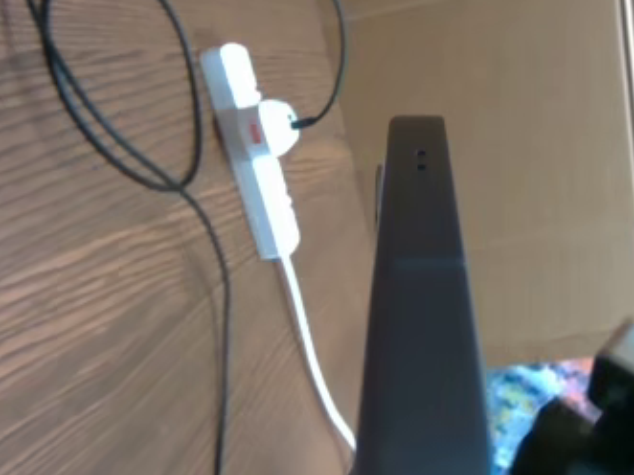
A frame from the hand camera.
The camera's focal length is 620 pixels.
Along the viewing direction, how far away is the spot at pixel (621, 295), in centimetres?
About 92.8 centimetres
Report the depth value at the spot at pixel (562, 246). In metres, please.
About 0.937 metres
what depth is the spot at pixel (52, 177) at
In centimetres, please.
About 41.1 centimetres
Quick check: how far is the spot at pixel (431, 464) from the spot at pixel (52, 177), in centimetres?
About 39.0 centimetres
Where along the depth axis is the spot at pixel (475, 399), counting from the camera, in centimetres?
About 7.1 centimetres
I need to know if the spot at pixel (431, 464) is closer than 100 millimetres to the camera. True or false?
True
